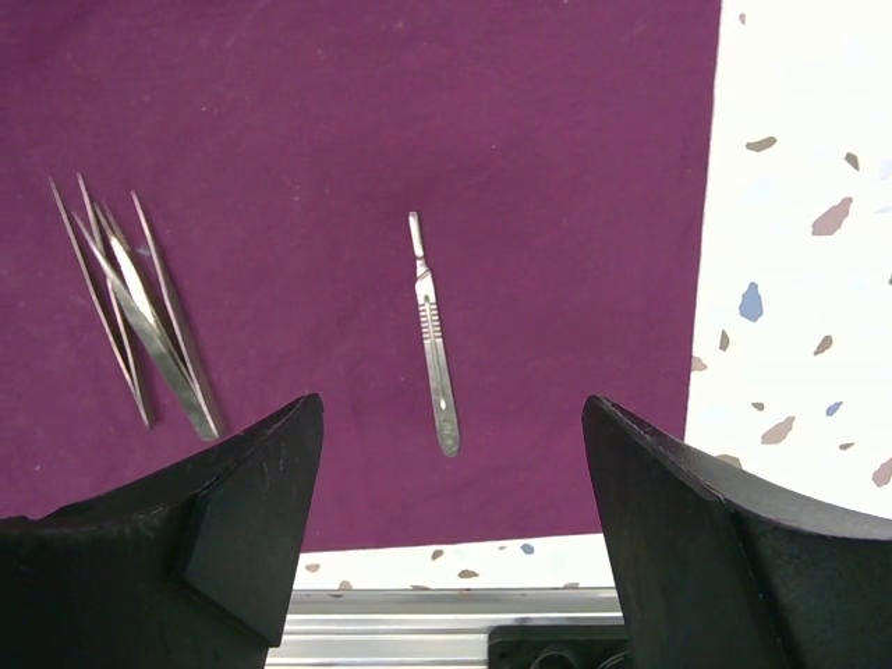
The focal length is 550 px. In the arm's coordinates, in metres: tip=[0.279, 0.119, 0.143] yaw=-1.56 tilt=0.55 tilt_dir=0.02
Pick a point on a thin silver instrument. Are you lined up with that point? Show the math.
Thin silver instrument: at (425, 296)
Where the gripper would land: (455, 294)
Gap right in the picture ≈ -0.015 m
Gap up in the picture ≈ -0.001 m
Picture right, in the arm's axes = (cos(yaw), sin(yaw)) = (cos(-1.56), sin(-1.56)) = (0.011, -1.000)
Picture up, in the arm's axes = (-sin(yaw), cos(yaw)) = (1.000, 0.011)
Move = gap right × picture right + gap up × picture up = -0.015 × (0.011, -1.000) + (-0.001) × (1.000, 0.011) = (-0.001, 0.015) m
Goal = tip + move = (0.279, 0.119) + (-0.001, 0.015) = (0.278, 0.134) m
Length of the move = √((-0.001)² + 0.015²) = 0.015 m
Lined up (within 0.02 m)? 0.015 < 0.02, so yes
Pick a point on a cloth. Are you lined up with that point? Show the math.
Cloth: at (280, 131)
Where the gripper would land: (455, 294)
Gap right in the picture ≈ -0.079 m
Gap up in the picture ≈ 0.076 m
Picture right, in the arm's axes = (cos(yaw), sin(yaw)) = (cos(-1.56), sin(-1.56)) = (0.011, -1.000)
Picture up, in the arm's axes = (-sin(yaw), cos(yaw)) = (1.000, 0.011)
Move = gap right × picture right + gap up × picture up = -0.079 × (0.011, -1.000) + 0.076 × (1.000, 0.011) = (0.075, 0.080) m
Goal = tip + move = (0.279, 0.119) + (0.075, 0.080) = (0.354, 0.199) m
Length of the move = √(0.075² + 0.080²) = 0.110 m
Lined up (within 0.02 m)? 0.110 ≥ 0.02, so no
